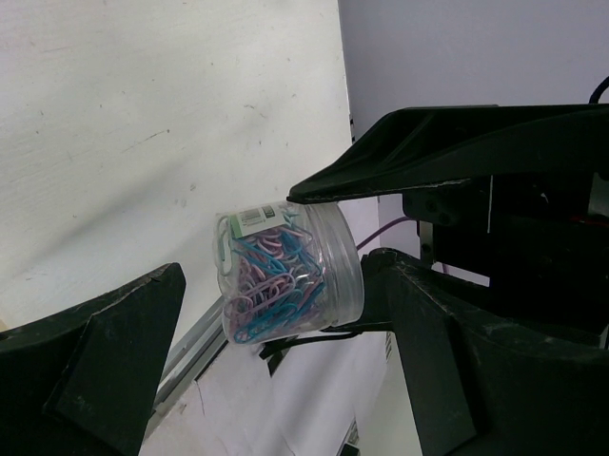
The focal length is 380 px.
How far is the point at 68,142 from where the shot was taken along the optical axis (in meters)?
0.209

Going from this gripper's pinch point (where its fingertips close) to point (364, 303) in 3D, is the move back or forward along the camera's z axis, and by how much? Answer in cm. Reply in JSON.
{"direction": "forward", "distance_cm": 3.4}

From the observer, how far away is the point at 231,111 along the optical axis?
32.7 centimetres

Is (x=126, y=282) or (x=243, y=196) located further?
(x=243, y=196)

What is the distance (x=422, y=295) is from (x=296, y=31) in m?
0.381

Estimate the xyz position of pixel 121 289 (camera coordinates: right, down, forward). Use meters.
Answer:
(-0.054, 0.018, 0.114)

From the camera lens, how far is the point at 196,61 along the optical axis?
284mm

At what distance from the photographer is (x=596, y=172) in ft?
0.437

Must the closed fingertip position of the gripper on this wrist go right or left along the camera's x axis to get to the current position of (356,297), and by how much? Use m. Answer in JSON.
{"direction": "right", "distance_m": 0.029}

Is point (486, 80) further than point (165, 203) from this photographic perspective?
Yes

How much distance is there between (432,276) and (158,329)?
0.443 feet

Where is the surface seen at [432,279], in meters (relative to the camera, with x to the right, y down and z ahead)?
(0.069, 0.025, 0.190)

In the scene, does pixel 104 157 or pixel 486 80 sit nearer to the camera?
pixel 104 157

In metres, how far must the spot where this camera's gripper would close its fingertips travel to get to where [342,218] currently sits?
0.033

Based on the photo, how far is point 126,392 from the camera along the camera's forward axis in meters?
0.104

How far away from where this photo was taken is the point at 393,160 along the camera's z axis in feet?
0.523

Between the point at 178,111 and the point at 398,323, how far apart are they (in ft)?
0.734

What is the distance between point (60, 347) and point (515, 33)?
0.584m

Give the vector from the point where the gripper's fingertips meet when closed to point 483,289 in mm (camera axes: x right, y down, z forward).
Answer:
(97, 12, 33)

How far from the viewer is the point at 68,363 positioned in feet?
0.255

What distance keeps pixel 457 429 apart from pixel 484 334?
25 mm

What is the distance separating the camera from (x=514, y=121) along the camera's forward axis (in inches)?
5.88

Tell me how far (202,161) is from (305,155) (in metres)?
0.179

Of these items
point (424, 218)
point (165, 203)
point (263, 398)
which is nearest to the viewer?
point (424, 218)

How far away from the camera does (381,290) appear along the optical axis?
0.191m

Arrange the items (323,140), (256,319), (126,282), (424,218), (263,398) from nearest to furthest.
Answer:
(256,319), (424,218), (126,282), (263,398), (323,140)

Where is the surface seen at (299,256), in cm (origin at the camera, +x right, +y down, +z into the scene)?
(0.1, 1.0, 14.6)
